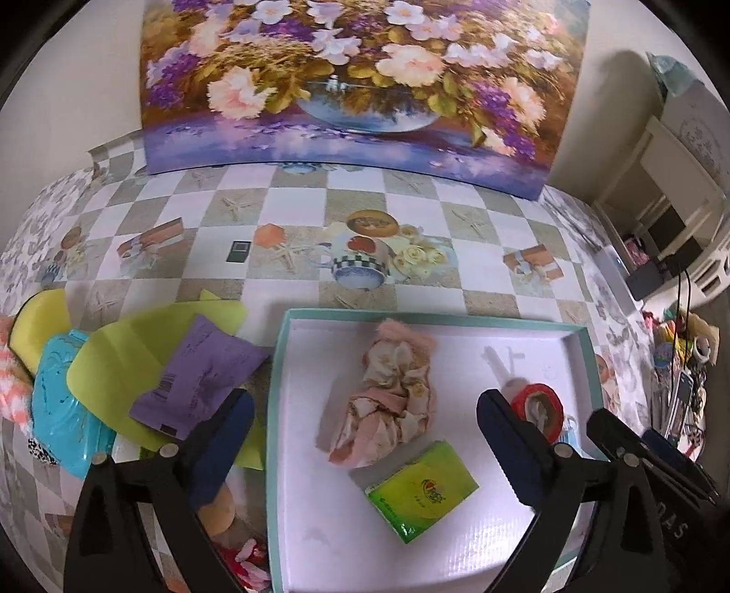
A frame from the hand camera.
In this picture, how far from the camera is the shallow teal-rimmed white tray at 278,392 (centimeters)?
That's 17.0 centimeters.
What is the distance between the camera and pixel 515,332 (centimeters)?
It's 22.9 centimeters away.
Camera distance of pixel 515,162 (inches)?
Pixel 515,162 sits about 12.2 inches away.
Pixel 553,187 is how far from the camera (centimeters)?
Pixel 553,187 sits about 40.4 centimeters away.
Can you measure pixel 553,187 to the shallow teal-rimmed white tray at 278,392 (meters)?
Estimated: 0.560 meters.
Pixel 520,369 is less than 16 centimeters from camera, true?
No.
